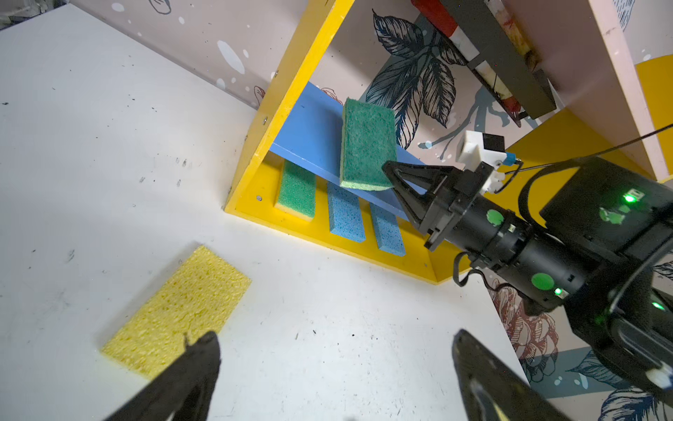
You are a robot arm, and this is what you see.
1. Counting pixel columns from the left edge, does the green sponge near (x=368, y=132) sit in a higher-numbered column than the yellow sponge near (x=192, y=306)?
Yes.
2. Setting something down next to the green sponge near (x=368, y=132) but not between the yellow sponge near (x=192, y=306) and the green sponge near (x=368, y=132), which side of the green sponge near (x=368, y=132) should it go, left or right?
Right.
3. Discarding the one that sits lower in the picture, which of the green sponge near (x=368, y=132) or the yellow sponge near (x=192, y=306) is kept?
The green sponge.
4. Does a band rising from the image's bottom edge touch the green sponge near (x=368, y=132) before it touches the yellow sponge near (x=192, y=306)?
No.
